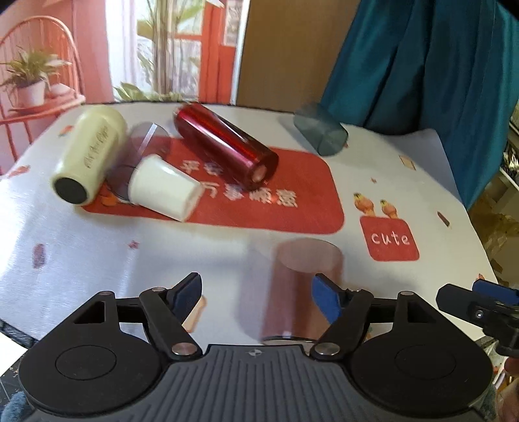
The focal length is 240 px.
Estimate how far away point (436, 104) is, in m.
0.359
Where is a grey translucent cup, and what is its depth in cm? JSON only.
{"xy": [321, 130], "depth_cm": 37.1}
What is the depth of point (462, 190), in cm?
39.6
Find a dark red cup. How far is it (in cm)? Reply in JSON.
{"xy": [227, 146], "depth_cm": 30.1}
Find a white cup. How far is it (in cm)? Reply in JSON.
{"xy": [162, 189], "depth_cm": 24.1}
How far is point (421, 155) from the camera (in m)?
0.472
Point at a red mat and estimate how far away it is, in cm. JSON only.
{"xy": [259, 201], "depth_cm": 31.6}
